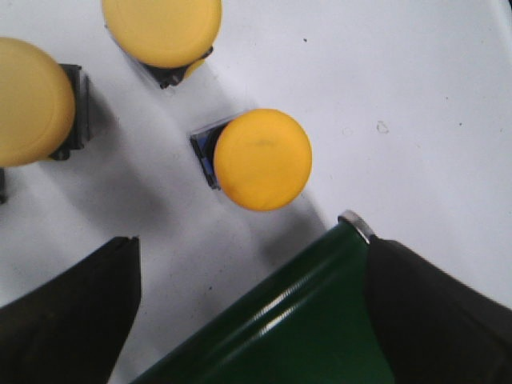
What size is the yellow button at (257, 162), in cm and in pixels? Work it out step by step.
Physical span ~ 3.8 cm
Edges: (219, 182), (307, 138)
Span in the image = sqrt((307 - 219)**2 + (182 - 138)**2) = 98 px
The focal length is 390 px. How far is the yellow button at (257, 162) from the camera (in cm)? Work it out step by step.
Depth = focal length * physical span / span in the image = 390 * 3.8 / 98 = 15.1 cm
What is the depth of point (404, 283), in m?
0.09
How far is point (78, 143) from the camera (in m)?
0.17
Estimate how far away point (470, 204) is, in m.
0.27
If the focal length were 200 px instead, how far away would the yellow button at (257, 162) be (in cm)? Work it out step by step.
Depth = focal length * physical span / span in the image = 200 * 3.8 / 98 = 7.8 cm
